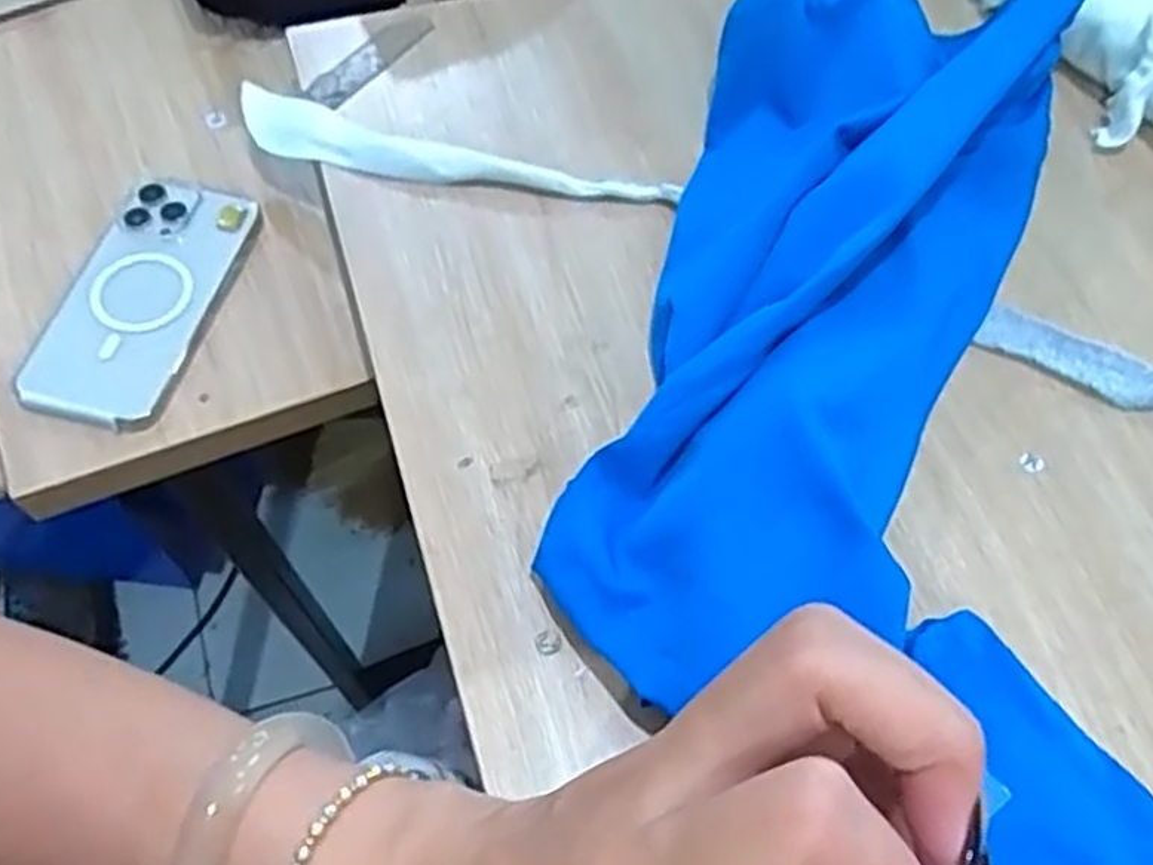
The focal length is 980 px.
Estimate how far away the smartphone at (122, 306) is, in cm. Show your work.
Edges: (206, 189), (71, 420)
Physical size parallel to the image plane ≈ 15.1 cm
Size in the image = √((206 − 71)² + (420 − 189)²) = 268 px
Depth = focal length × physical size / size in the image = 980 × 15.1 / 268 = 55.2 cm
